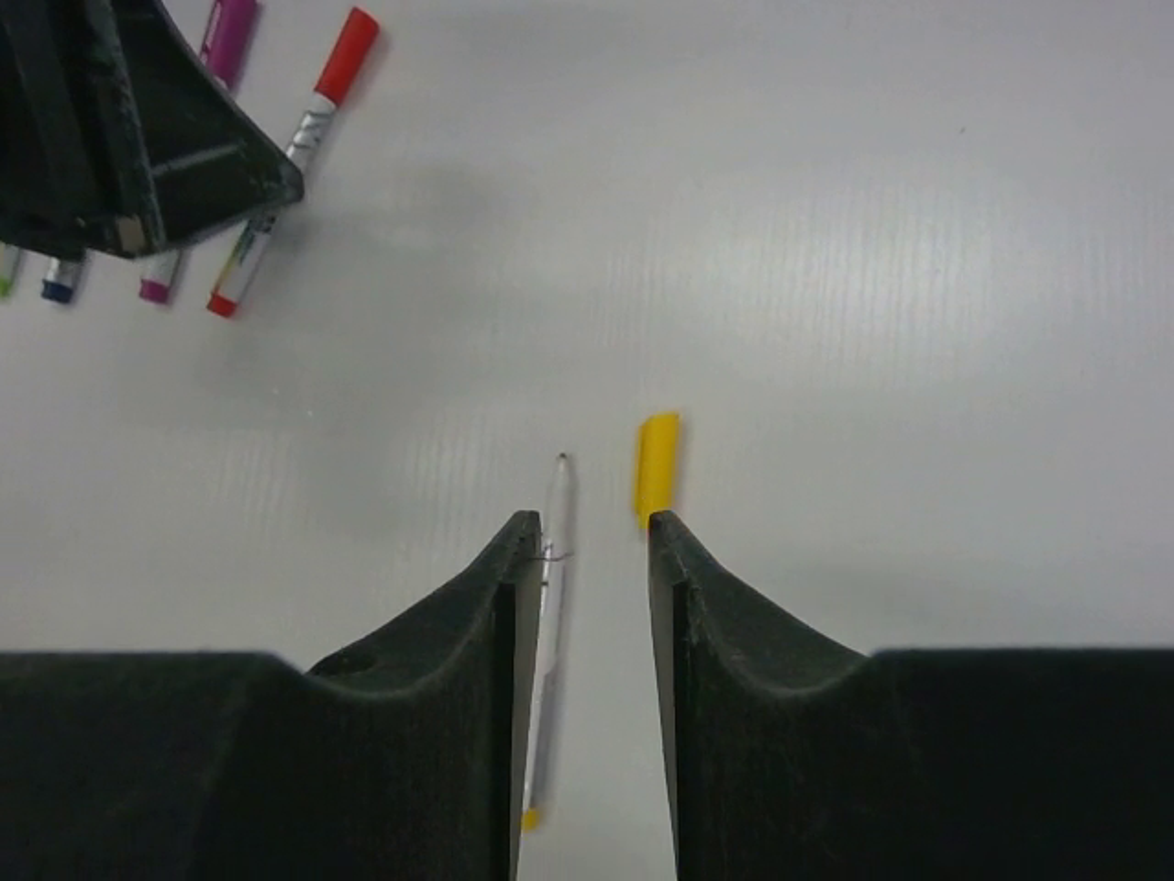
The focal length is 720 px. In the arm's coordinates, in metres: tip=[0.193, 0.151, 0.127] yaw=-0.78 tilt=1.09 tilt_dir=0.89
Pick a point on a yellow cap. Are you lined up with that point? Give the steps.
Yellow cap: at (655, 465)
Going straight down, the gripper lands at: (654, 551)
Error right in the picture ≈ 0.002 m
Error up in the picture ≈ 0.029 m
Picture right, in the arm's axes = (cos(yaw), sin(yaw)) = (cos(-0.78), sin(-0.78)) = (0.711, -0.703)
Picture up, in the arm's axes = (-sin(yaw), cos(yaw)) = (0.703, 0.711)
Move = error right · picture right + error up · picture up = 0.002 · (0.711, -0.703) + 0.029 · (0.703, 0.711) = (0.022, 0.019) m
Goal = tip + move = (0.193, 0.151) + (0.022, 0.019) = (0.215, 0.170) m
Distance to move = √(0.022² + 0.019²) = 0.029 m
Lined up (within 0.02 m)? 0.029 ≥ 0.02, so no
